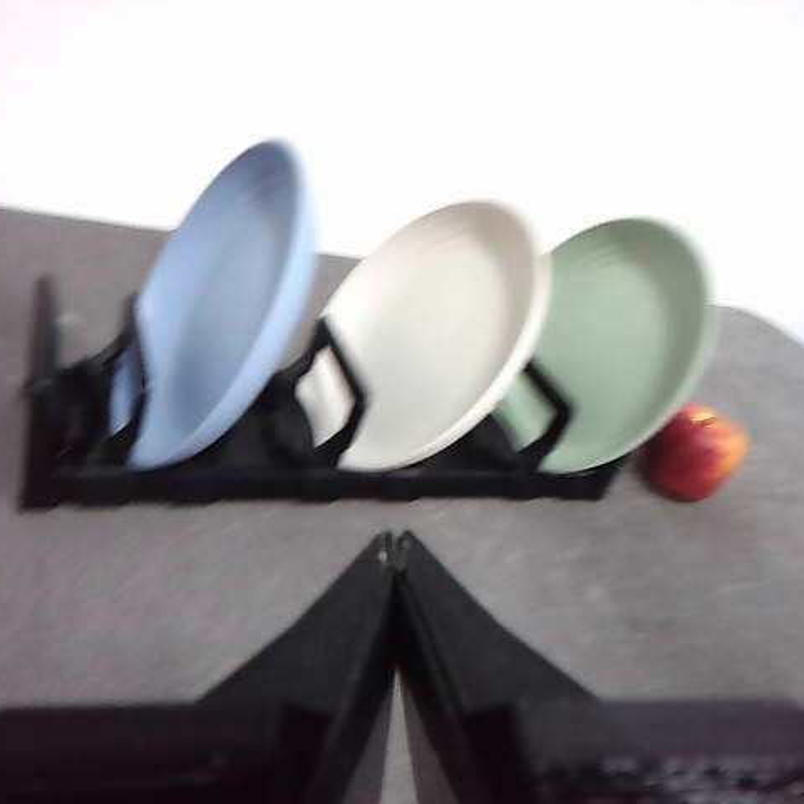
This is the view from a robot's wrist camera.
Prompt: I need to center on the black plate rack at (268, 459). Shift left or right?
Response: Left, no doubt.

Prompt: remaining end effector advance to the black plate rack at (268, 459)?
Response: 333 millimeters.

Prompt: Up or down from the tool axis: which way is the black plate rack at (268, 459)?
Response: You'd move down.

